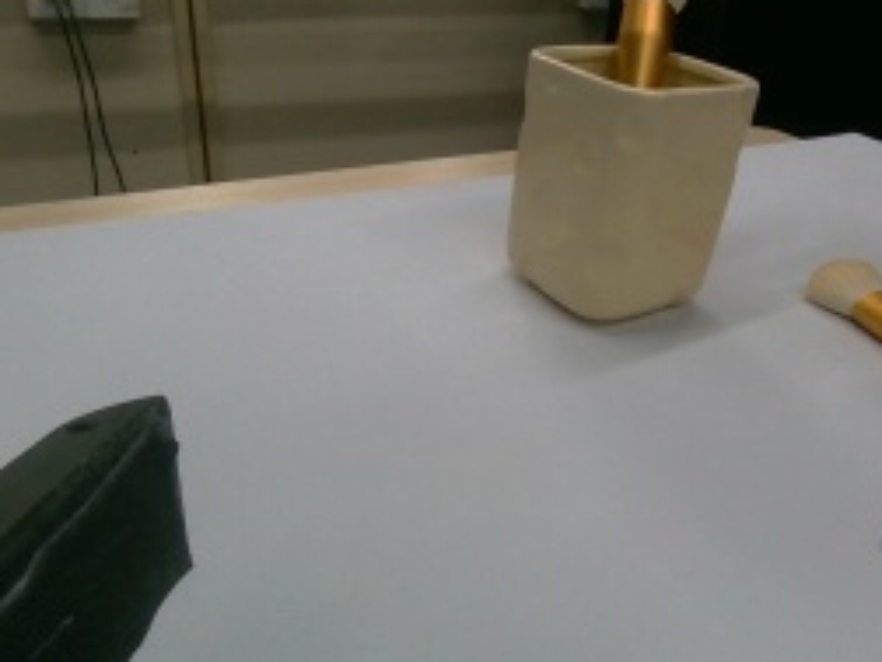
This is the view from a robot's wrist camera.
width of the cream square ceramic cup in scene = 96 millimeters
